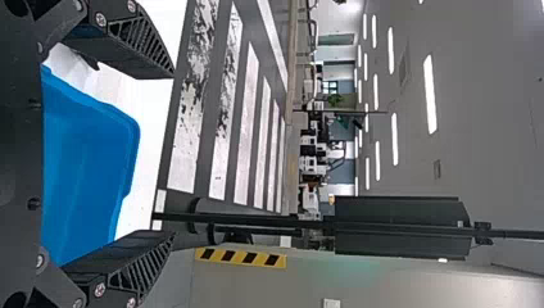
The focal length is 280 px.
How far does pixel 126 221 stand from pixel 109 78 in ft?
0.885

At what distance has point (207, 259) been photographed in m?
2.355

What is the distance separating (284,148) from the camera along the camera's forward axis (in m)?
6.884

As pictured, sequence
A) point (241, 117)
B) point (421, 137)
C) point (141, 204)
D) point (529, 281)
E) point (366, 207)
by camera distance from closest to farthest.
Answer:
point (141, 204) → point (366, 207) → point (529, 281) → point (241, 117) → point (421, 137)

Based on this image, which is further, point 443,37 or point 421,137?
point 421,137

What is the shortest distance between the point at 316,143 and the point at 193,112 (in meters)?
7.870

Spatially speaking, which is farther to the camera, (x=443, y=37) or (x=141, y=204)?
(x=443, y=37)

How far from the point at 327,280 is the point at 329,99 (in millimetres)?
8544

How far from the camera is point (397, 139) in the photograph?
6.508 metres

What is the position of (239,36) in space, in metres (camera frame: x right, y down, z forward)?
(-0.464, -1.454, 3.475)

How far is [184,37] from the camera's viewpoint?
2188 millimetres

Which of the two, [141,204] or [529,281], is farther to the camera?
[529,281]

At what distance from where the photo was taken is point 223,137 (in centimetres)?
304.4

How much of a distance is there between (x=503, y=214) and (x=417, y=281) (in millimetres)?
1218

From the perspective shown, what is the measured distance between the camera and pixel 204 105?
2558mm

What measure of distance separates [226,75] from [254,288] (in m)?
2.153

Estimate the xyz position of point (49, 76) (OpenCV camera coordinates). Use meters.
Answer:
(-0.258, -0.087, 0.314)

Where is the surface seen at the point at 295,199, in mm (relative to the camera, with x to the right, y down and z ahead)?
(513, 1245, 7418)

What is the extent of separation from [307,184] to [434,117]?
5829 millimetres

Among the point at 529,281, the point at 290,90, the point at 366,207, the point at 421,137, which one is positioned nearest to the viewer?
the point at 366,207

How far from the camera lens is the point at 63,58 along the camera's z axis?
15.85 inches

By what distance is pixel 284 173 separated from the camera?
6971 mm

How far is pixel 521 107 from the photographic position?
92.18 inches
